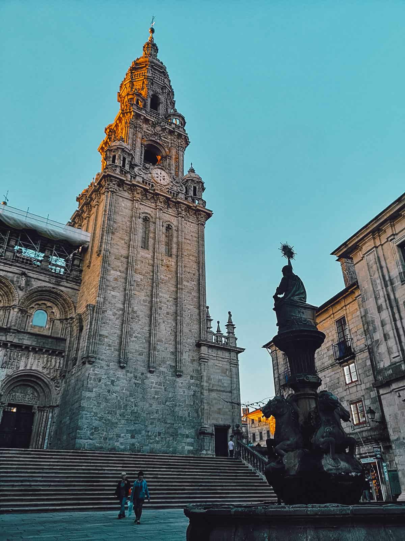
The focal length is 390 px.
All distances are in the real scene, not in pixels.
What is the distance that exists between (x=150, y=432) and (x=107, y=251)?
39.7 feet

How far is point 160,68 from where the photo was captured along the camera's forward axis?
4350 centimetres

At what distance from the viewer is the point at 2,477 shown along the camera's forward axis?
13.8m

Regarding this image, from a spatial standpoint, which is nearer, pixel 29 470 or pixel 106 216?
pixel 29 470

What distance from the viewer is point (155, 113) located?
38000mm

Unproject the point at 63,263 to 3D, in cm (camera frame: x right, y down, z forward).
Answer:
(-1071, -51, 2966)

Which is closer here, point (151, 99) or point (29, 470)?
point (29, 470)

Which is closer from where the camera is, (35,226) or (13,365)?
(13,365)

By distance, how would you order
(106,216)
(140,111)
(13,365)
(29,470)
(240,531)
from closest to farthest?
(240,531) → (29,470) → (13,365) → (106,216) → (140,111)

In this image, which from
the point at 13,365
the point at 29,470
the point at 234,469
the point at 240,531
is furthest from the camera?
the point at 13,365

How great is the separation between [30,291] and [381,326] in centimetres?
2148

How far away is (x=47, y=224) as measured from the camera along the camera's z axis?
97.2 ft

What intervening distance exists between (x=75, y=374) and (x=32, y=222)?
12436 millimetres

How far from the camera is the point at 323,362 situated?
25.4 meters

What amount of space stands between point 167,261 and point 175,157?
1232 cm

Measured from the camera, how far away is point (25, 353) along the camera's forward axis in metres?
24.1

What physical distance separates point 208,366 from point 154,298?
6.05 meters

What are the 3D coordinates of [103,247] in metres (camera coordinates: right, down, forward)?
(-6.84, -1.60, 26.61)

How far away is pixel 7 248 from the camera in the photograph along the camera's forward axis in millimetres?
26578

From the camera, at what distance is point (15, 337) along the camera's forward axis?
945 inches

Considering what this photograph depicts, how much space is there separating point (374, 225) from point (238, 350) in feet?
44.2

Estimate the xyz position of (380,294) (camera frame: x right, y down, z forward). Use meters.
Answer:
(8.83, 1.20, 19.12)

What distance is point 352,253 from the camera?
21.7 m
